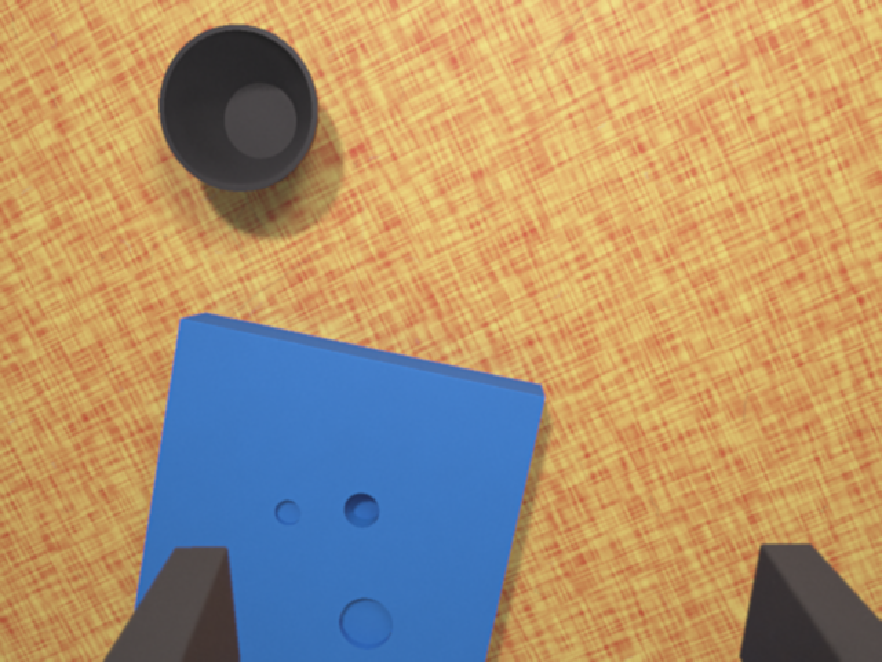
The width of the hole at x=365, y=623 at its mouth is 3 cm.
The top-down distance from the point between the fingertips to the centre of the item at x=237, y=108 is 17 cm.
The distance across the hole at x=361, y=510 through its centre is 2 cm.
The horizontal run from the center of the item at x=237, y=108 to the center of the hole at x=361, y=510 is 21 cm.
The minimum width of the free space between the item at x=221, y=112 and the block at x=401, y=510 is 7 cm.
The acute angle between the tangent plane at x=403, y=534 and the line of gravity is 90 degrees.
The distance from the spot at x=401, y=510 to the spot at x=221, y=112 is 23 cm.
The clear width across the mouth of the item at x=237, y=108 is 7 cm.
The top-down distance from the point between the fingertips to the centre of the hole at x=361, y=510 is 11 cm.
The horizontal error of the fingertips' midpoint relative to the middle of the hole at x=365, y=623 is 16 cm.
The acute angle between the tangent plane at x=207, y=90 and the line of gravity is 35 degrees.
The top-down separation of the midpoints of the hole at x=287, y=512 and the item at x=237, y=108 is 21 cm.
